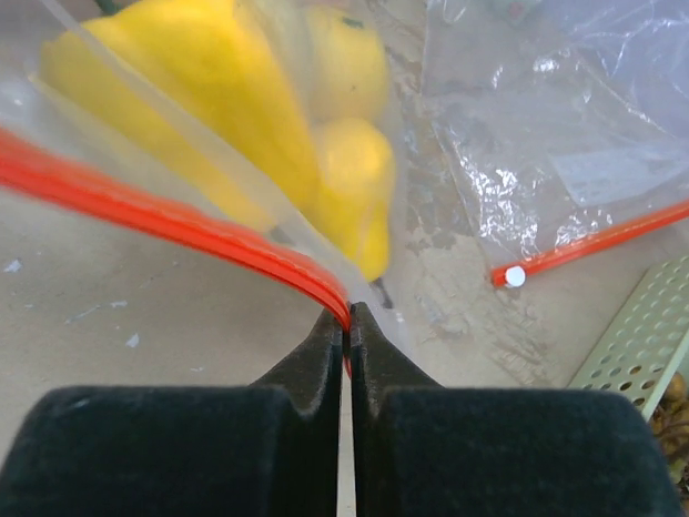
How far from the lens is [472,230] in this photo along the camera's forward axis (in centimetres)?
33.0

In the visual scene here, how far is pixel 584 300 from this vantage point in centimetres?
34.7

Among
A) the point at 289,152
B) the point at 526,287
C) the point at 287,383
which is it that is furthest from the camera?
the point at 526,287

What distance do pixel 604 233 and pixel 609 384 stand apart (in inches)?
4.38

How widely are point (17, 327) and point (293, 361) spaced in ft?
0.651

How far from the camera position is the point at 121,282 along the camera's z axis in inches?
9.49

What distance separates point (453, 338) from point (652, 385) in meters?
0.117

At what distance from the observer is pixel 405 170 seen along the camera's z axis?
1.070 feet

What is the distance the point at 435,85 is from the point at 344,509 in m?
0.317

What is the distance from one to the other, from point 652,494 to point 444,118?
35.4 cm

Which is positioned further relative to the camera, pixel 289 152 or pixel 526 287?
pixel 526 287

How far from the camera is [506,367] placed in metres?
0.306

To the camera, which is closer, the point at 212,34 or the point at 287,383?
the point at 287,383

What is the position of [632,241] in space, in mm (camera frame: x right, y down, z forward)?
(260, -16, 386)

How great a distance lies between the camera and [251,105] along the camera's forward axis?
6.68 inches

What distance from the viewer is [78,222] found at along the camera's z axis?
0.242m

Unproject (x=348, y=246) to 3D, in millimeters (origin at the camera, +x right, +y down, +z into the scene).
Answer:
(2, -6, 225)

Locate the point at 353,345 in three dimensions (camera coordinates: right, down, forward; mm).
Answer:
(2, 21, 105)

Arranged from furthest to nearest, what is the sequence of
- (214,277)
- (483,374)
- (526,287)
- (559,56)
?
(559,56) > (526,287) > (483,374) > (214,277)

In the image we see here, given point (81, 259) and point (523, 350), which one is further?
point (523, 350)

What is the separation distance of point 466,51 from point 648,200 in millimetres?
217

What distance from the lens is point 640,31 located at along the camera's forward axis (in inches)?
14.99

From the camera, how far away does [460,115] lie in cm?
35.9
